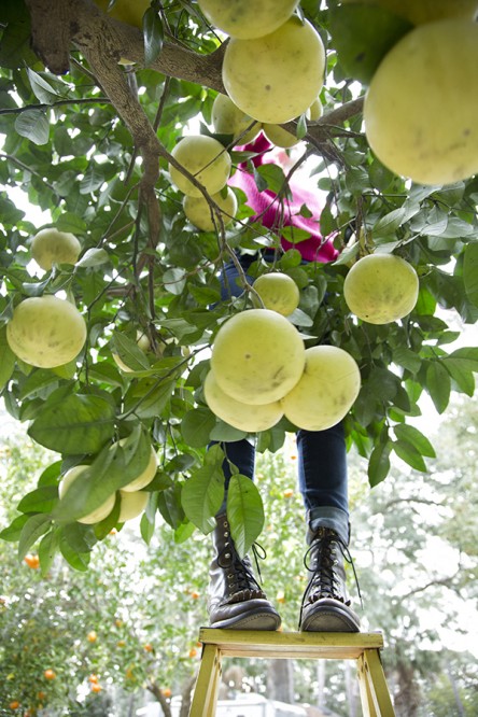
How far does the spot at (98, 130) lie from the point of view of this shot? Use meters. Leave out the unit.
2.38

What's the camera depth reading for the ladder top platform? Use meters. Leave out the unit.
2.01

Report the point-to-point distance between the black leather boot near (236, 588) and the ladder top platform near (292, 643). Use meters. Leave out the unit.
0.20

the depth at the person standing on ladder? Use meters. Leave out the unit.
2.32

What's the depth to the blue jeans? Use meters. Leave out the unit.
2.33

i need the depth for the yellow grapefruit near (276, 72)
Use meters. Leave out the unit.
1.44

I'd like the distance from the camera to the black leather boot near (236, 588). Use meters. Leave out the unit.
2.14

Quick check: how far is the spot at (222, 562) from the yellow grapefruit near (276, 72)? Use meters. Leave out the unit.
1.18

